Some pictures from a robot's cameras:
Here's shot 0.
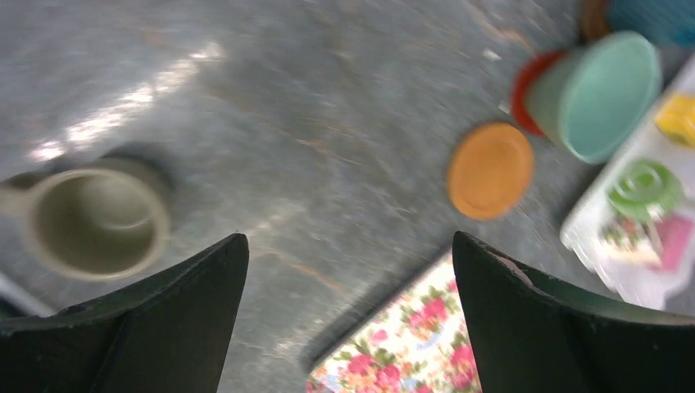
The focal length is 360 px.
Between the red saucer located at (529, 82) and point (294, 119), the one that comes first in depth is point (294, 119).
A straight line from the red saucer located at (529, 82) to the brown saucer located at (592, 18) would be 73 mm long.
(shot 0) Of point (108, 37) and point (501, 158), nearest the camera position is point (108, 37).
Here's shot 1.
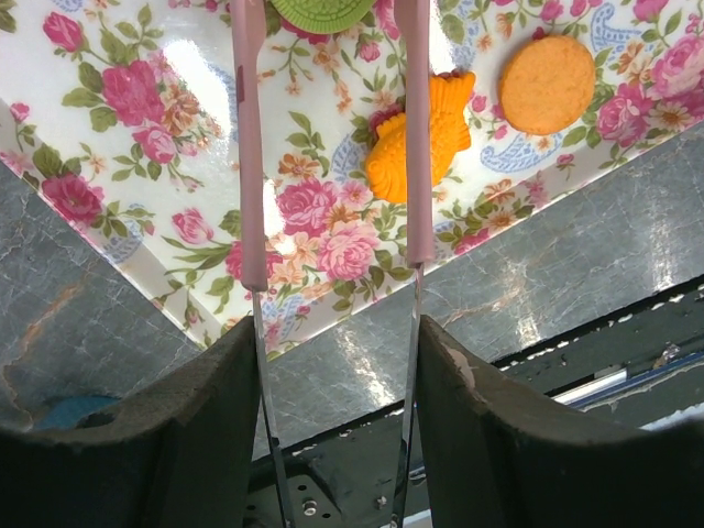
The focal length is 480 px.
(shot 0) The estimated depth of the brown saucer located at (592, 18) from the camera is 301 mm.
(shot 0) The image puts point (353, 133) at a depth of 276 mm.
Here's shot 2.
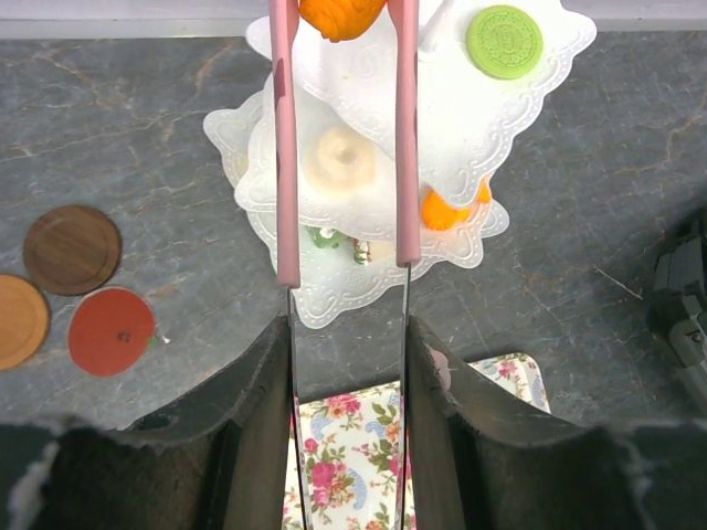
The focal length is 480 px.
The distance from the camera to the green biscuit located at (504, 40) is 268 mm.
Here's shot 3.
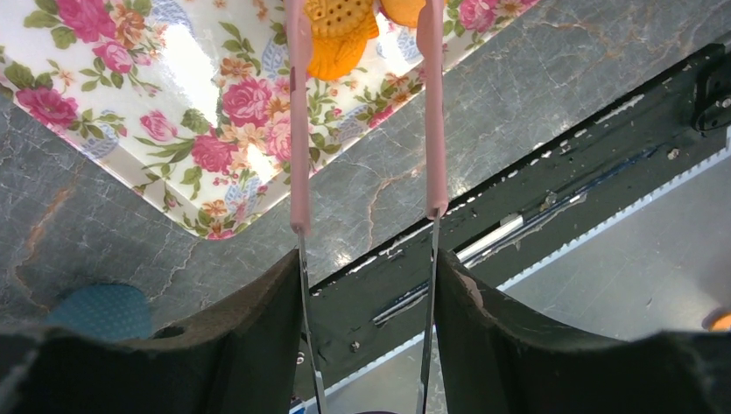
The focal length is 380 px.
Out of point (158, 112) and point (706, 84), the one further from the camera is point (706, 84).
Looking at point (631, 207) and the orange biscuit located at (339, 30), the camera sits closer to the orange biscuit located at (339, 30).
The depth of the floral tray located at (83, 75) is 204 mm.
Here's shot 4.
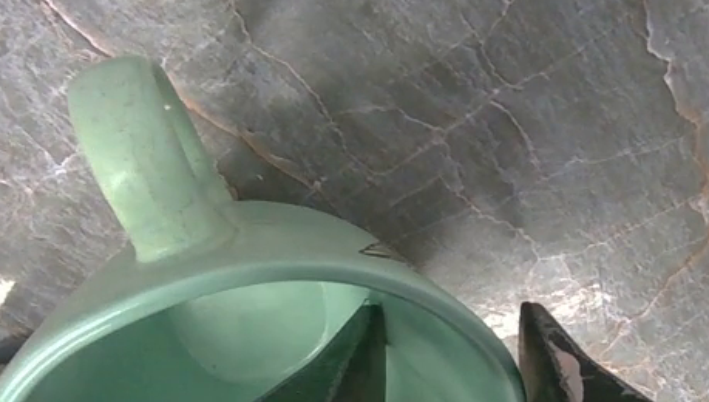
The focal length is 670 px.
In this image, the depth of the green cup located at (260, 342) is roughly 169 mm.
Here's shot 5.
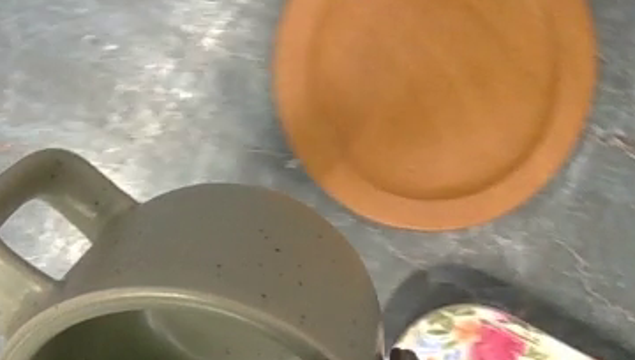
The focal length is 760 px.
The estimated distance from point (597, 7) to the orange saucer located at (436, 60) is 47 mm.
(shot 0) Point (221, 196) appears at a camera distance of 260 mm.
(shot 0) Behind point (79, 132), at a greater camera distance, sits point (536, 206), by 139 mm.
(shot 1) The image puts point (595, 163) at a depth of 228 mm.
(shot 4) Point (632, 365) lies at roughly 171 mm from the camera.
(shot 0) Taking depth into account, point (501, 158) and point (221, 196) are 240 mm apart.
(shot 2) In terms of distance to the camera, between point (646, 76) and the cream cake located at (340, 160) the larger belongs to point (646, 76).
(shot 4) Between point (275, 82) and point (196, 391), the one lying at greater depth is point (196, 391).
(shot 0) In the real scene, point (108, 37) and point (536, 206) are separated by 380 mm, point to point.
